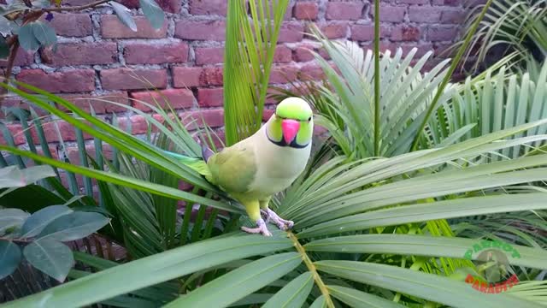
length estimate for the red brick at (60, 79) (feet) = 0.7
the red brick at (60, 79) depth (from camera) (feet) = 4.8
